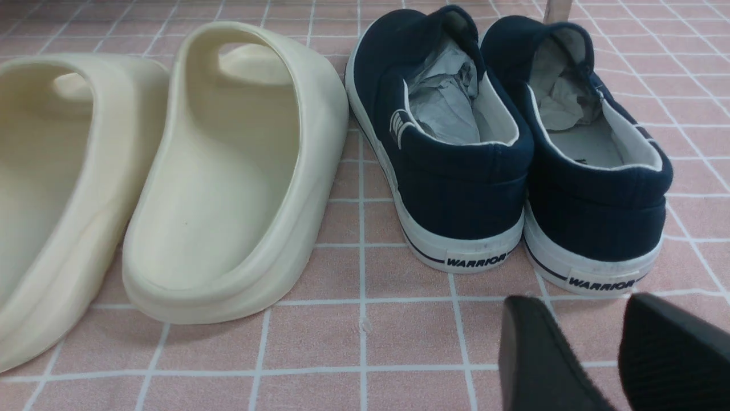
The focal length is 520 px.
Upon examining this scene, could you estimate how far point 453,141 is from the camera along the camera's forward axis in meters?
0.32

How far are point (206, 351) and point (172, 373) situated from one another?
0.02 meters

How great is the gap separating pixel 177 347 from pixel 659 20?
55.4 centimetres

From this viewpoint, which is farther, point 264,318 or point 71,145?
point 71,145

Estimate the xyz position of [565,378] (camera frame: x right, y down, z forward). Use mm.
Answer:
(32, 27, 82)

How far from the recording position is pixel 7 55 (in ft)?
1.60

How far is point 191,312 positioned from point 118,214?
0.09 m

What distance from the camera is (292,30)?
52.3cm

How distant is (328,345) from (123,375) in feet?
0.33

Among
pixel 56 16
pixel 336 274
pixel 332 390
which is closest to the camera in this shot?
pixel 332 390

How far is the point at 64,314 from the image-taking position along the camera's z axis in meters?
0.26

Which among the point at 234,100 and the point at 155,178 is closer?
the point at 155,178

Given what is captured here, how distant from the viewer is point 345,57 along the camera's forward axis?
480 mm

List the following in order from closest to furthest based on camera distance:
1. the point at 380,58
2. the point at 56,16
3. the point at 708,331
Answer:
the point at 708,331, the point at 380,58, the point at 56,16

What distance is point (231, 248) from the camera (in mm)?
292

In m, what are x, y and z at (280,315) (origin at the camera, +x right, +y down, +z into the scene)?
(-0.045, 0.057, 0.277)

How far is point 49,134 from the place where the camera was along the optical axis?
1.095 ft

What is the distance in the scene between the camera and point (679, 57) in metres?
0.48

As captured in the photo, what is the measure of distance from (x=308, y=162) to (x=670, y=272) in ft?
0.71

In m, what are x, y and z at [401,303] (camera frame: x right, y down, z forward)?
(0.020, 0.051, 0.282)

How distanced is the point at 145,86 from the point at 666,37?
0.48m

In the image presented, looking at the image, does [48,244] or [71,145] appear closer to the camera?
[48,244]

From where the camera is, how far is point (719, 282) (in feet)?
0.95
